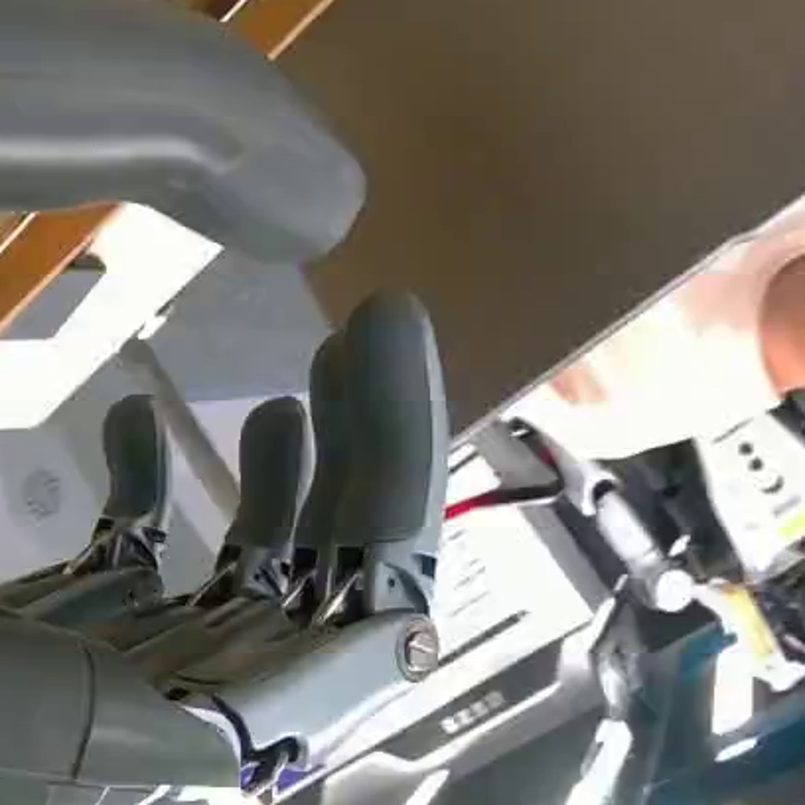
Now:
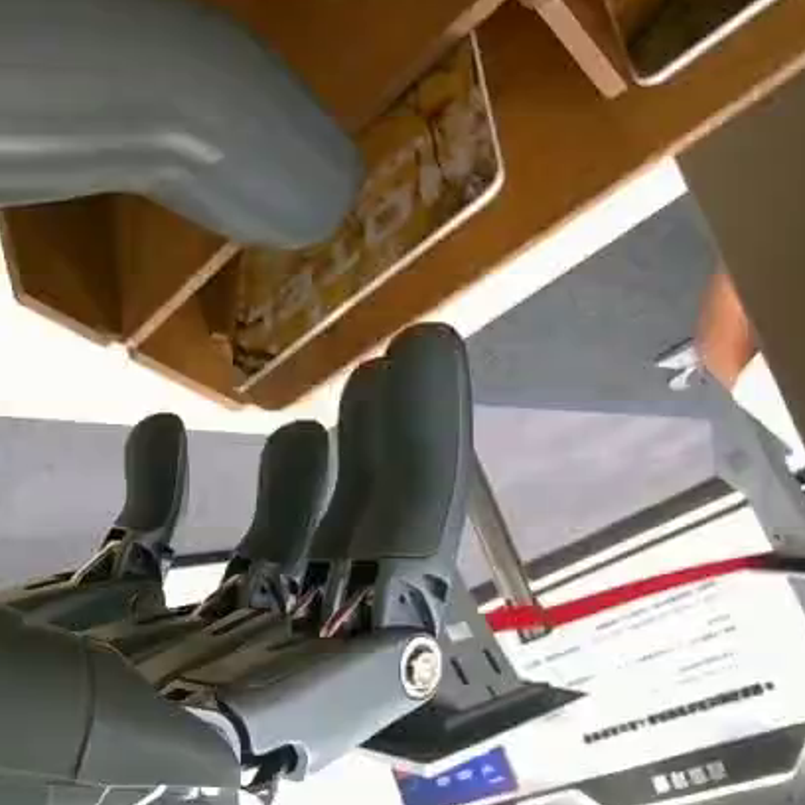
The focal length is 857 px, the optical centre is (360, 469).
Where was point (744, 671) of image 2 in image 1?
[501, 605]
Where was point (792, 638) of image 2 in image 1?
[535, 564]
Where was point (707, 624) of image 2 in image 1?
[463, 569]
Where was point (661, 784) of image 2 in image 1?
[451, 725]
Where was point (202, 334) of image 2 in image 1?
out of view
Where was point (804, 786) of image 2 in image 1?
[567, 693]
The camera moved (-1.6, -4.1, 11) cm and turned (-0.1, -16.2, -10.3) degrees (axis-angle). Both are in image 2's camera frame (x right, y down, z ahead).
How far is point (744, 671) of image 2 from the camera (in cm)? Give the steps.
In image 1: (501, 605)
Lens distortion: small
Without the rotation = (501, 605) rotated by (0.1, 16.2, 10.3) degrees = (738, 664)
Parallax in y = 664 - 671 = -7 px, too small to triangulate
Estimated depth ≈ 618.7 cm
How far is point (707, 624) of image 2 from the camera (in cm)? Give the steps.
In image 1: (463, 569)
Lens distortion: small
Without the rotation = (463, 569) rotated by (0.1, 16.2, 10.3) degrees = (701, 616)
Parallax in y = 616 - 624 = -8 px, too small to triangulate
Estimated depth ≈ 633.5 cm
